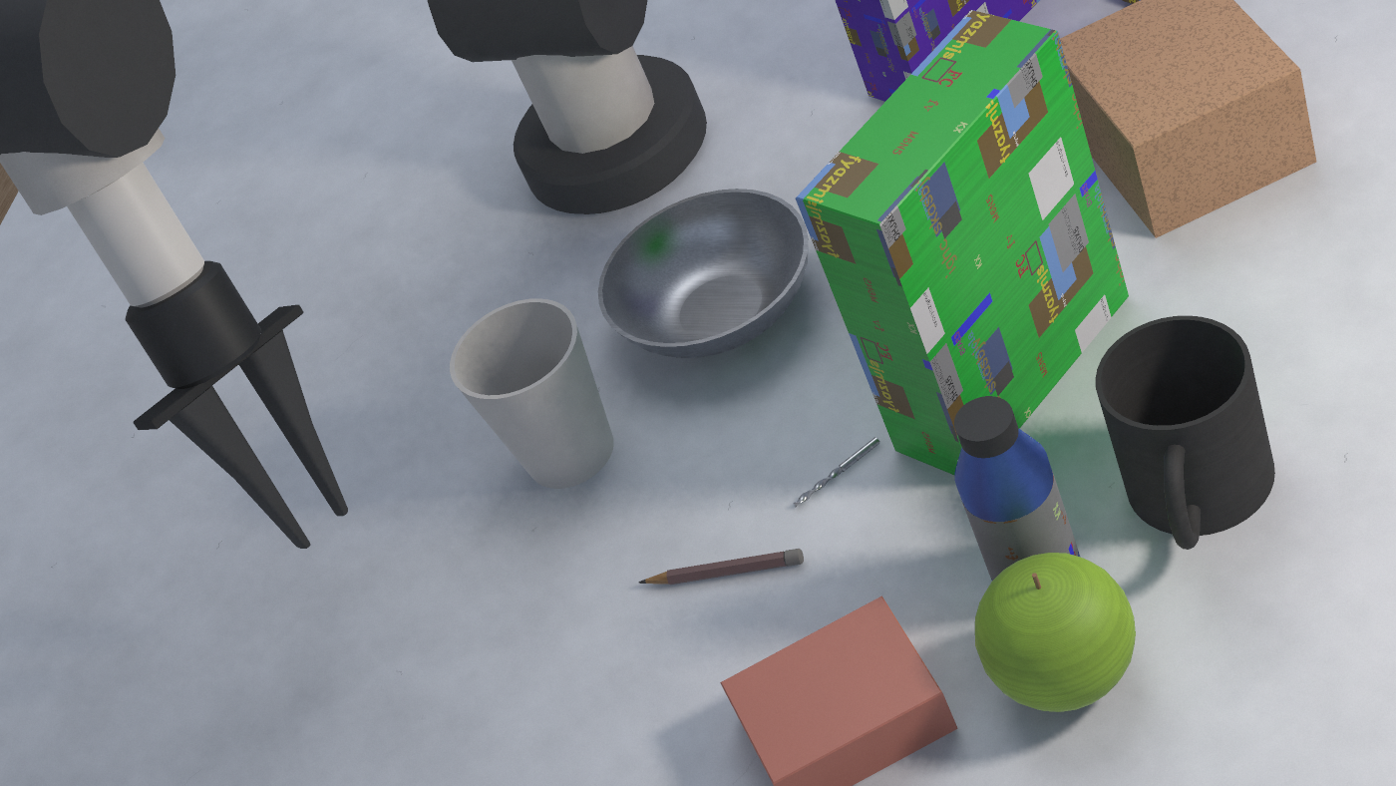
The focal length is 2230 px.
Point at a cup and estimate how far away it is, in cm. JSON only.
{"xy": [546, 411], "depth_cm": 130.6}
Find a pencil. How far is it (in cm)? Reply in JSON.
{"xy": [728, 568], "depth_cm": 126.5}
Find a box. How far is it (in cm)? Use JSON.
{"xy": [1188, 107], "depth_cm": 130.2}
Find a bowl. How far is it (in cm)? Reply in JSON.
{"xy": [705, 273], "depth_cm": 145.0}
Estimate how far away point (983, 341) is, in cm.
122.0
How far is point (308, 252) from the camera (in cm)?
161.5
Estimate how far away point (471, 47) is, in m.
1.471
